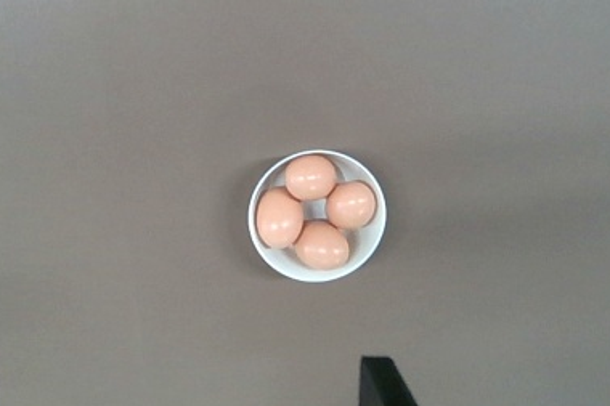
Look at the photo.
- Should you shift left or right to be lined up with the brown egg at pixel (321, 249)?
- Right
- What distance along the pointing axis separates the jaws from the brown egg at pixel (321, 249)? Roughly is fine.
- 357 mm
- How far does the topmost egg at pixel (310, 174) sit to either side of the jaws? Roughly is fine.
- Right by 88 mm
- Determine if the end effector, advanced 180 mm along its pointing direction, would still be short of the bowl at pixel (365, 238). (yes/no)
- Yes
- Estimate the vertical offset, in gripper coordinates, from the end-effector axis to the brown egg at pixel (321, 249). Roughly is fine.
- Down by 72 mm
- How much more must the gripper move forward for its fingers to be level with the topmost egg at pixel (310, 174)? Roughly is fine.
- 364 mm
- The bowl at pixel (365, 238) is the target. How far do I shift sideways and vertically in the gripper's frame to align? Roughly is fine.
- Right by 140 mm, down by 68 mm
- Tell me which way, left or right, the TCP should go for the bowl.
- Right
